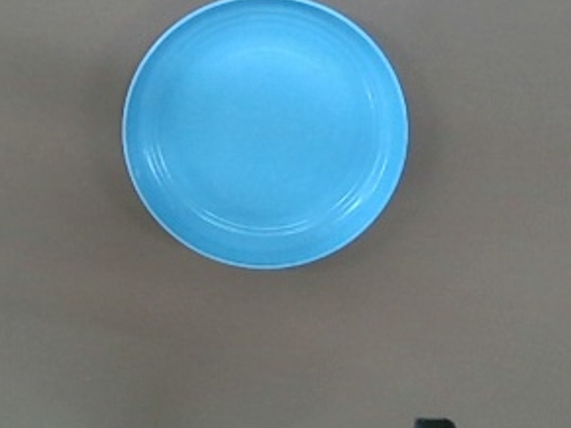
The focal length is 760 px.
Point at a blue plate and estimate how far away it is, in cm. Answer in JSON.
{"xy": [265, 114], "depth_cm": 54.2}
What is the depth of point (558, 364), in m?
0.598
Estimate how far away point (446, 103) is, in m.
0.542
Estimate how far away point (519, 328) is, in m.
0.590
